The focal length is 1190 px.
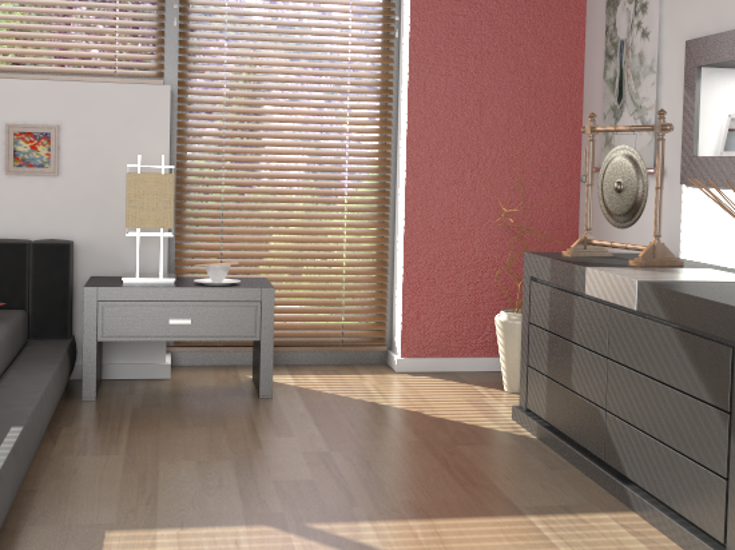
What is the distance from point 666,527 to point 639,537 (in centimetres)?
7

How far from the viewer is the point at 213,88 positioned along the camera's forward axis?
17.0 feet

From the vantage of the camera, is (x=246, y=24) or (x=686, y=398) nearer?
(x=686, y=398)

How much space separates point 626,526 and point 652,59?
2.06 m

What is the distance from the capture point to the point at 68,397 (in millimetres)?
4514

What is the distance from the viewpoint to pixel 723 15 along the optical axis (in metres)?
3.87

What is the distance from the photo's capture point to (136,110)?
4815mm

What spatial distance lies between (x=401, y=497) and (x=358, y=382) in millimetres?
1695

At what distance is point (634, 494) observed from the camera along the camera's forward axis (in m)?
3.14

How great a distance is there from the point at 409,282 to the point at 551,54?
3.90 feet

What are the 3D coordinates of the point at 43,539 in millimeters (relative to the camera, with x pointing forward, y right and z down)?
(2841, -756, 619)

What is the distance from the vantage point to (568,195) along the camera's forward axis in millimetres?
5248

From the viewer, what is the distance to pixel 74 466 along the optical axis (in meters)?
3.51

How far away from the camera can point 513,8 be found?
16.8 ft

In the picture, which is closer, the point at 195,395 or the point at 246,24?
the point at 195,395

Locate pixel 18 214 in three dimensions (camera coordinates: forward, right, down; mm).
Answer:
(4777, -1386, -244)

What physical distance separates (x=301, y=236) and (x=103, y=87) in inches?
42.4

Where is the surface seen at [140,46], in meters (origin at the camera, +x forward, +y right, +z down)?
(5.08, -0.97, -0.98)

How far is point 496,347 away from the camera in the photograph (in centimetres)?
526

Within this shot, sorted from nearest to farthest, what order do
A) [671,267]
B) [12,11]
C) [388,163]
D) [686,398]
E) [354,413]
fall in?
[686,398] < [671,267] < [354,413] < [12,11] < [388,163]

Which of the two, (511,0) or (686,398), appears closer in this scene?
(686,398)

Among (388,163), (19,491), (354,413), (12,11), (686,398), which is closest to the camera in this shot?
(686,398)

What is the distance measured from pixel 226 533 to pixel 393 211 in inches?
104
